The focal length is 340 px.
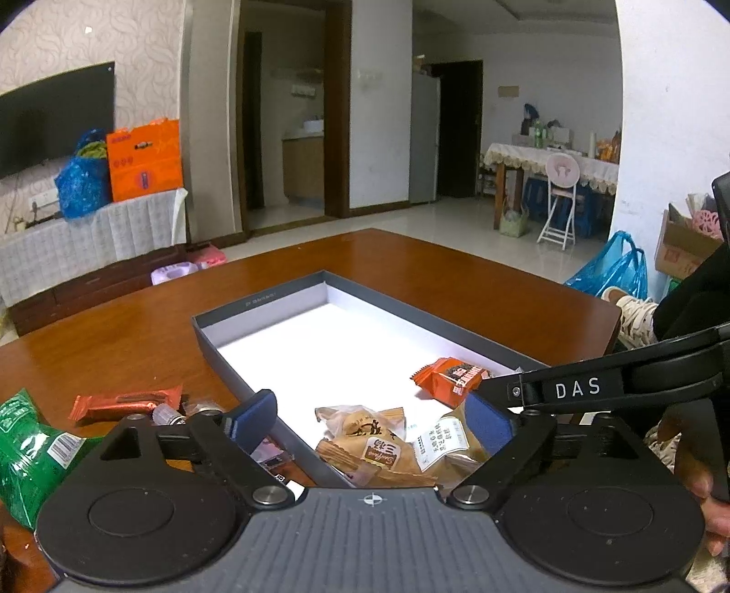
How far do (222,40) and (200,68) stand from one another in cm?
26.4

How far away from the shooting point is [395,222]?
9.150 ft

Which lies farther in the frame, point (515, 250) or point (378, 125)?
point (378, 125)

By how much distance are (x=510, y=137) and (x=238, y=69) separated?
3.367 metres

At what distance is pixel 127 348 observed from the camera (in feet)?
1.083

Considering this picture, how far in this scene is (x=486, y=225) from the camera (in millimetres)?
2811

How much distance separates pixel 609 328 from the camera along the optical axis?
0.367 meters

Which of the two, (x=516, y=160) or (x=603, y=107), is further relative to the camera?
(x=603, y=107)

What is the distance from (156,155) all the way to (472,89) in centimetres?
404.6

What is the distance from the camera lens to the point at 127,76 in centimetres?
127.8

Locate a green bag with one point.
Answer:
(28,445)

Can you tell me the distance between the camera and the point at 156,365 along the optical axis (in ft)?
1.016

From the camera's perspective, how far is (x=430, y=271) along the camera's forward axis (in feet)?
1.720

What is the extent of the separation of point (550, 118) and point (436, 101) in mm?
1483

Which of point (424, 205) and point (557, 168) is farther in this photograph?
point (424, 205)

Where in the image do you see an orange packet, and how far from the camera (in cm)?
(452, 374), 25.2 cm

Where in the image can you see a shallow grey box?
(269,294)

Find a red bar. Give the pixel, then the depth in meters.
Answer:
[126, 404], 0.227 meters

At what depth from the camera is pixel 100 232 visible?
128.7cm

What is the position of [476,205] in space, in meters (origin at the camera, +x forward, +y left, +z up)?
(3.670, -1.187, 1.263)

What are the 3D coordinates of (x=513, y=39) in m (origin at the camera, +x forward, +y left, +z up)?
(3.034, -1.802, 3.570)

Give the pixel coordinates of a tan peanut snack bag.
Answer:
(370, 440)
